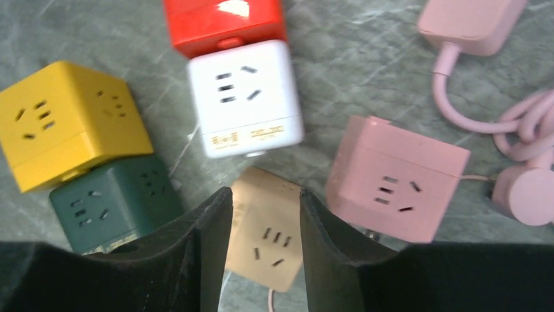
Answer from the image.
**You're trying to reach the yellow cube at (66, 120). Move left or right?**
left

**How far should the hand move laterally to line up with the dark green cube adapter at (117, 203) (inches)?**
left 3.5 in

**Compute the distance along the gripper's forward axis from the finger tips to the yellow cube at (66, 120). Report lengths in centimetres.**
around 4.0 cm

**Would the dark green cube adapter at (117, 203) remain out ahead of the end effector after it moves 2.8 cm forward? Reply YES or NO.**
NO

